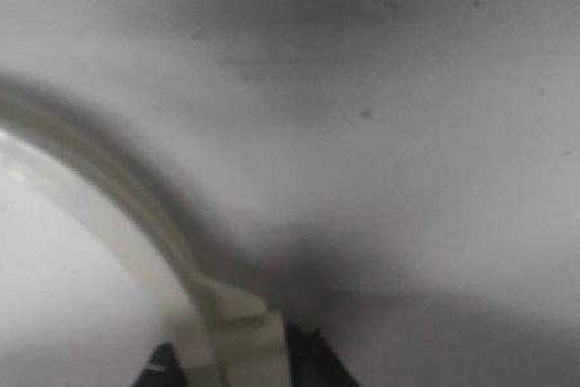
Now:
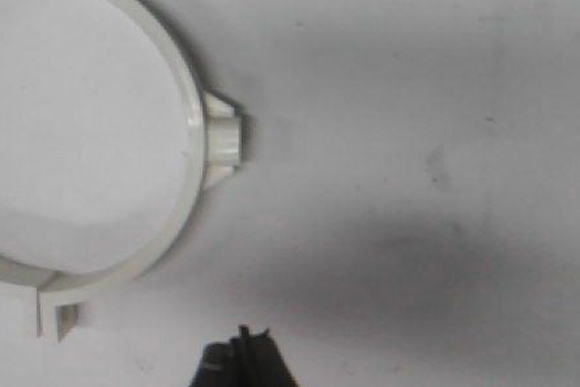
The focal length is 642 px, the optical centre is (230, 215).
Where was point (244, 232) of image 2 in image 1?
out of view
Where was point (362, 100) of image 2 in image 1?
[534, 235]
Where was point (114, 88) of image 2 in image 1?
[46, 267]
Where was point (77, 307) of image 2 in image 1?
out of view
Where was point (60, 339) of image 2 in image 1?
out of view
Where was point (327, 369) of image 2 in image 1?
out of view
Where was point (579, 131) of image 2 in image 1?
out of view
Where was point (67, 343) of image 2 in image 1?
out of view
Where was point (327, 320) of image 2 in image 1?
out of view
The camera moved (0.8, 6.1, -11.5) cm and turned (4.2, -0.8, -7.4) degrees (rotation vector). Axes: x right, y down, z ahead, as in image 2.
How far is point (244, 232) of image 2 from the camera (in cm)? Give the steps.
Match in image 1: out of view, so can't triangulate
Depth by eye ≈ 24.4 cm
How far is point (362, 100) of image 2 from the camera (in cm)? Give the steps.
Match in image 1: (534, 235)
Lens distortion: small
Corrected for the turn = (534, 235) rotated by (-4.2, 0.8, 7.4) degrees = (539, 323)
Disparity in y = 323 - 100 = 223 px
Pixels from centre = 323 - 215 = 108 px
Depth = (focal length · move down - pixels from centre · move ahead) / disparity = (642 · 6.1 - 108 · (-11.5)) / 223 = (3916.2 - (-1242)) / 223 = 5158.2 / 223 = 23.1 cm
